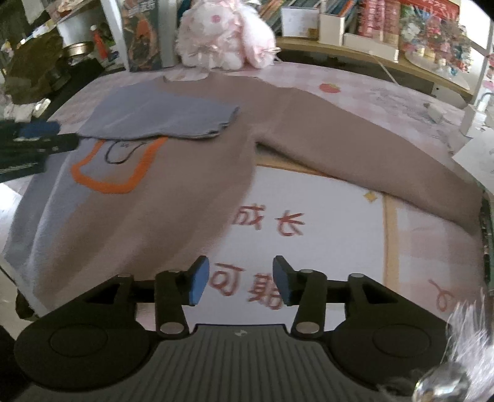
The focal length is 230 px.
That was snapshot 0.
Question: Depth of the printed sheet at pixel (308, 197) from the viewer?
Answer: I'd estimate 22.1 centimeters.

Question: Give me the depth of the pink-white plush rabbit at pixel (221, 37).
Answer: 36.4 centimeters, roughly.

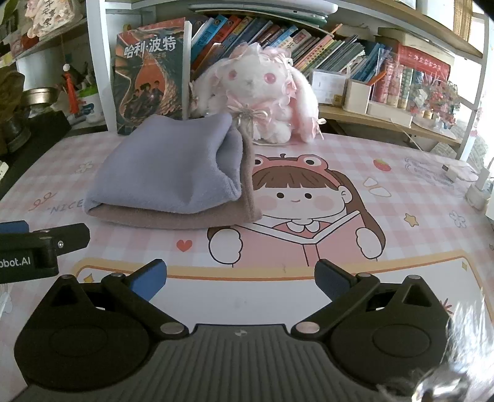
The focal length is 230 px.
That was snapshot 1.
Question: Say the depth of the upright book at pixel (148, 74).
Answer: Somewhere near 37.4 centimeters.

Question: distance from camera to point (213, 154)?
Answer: Close to 25.1 centimeters.

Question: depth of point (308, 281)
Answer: Somewhere near 20.5 centimeters.

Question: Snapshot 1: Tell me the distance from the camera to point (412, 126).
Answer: 44.1 centimeters or so.

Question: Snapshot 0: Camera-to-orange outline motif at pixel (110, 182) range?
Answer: Somewhere near 26.2 centimeters.

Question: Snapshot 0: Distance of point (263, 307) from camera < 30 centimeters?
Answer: Yes.

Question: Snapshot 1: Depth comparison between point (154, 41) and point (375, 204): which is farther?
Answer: Point (154, 41) is the more distant one.

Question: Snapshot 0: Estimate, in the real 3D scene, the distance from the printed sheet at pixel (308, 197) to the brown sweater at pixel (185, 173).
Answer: Roughly 13.5 centimeters.

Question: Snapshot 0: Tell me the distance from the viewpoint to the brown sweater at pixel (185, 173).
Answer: 24.9 centimeters, roughly.

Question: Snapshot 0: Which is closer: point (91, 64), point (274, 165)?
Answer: Point (274, 165) is closer.

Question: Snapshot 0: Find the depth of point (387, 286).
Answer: It's about 15.9 centimeters away.

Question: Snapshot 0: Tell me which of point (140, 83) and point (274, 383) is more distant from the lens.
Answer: I think point (140, 83).

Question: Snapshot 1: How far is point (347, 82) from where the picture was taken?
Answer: Its depth is about 43.5 centimeters.

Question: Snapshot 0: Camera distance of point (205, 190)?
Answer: Somewhere near 23.0 centimeters.

